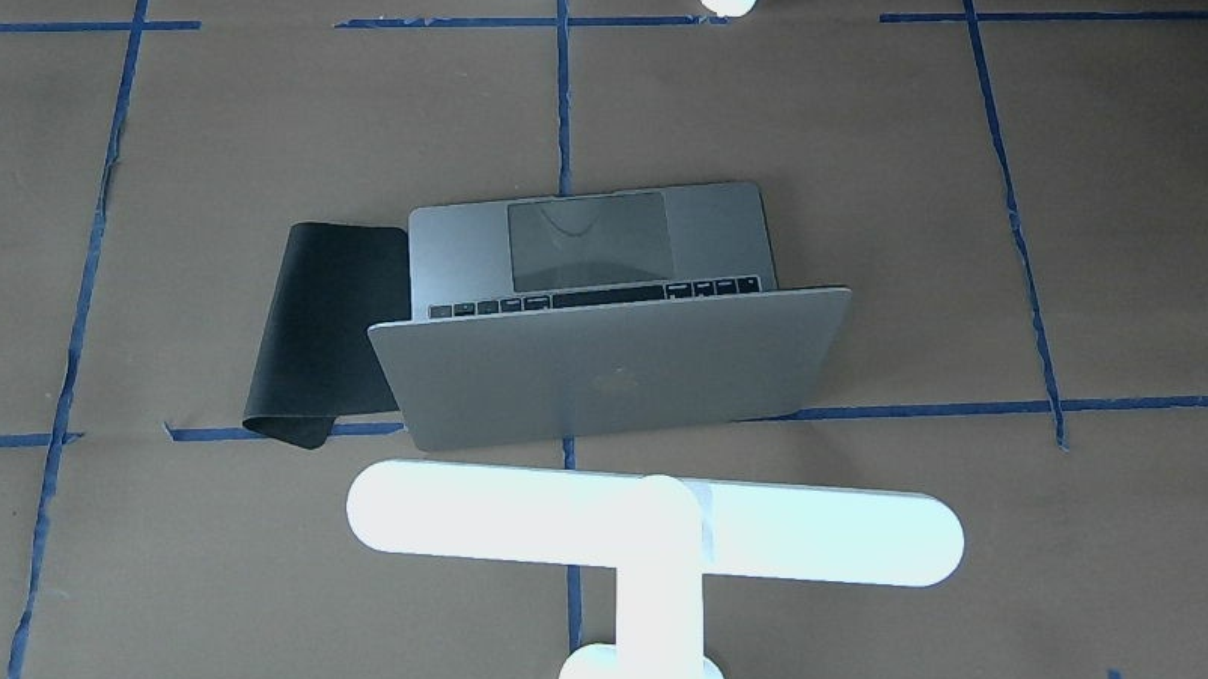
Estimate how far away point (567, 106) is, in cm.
95.9
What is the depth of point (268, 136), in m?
0.930
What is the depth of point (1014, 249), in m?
0.922
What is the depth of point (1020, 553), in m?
0.810
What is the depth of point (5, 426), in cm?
81.7
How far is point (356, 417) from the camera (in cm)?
82.7
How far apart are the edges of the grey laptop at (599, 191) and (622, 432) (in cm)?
21.6
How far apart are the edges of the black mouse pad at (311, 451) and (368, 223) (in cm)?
19.8
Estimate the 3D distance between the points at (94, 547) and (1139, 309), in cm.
86.8
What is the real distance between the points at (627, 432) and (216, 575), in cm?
32.7
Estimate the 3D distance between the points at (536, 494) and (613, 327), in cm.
20.8
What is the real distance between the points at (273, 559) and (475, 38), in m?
0.499
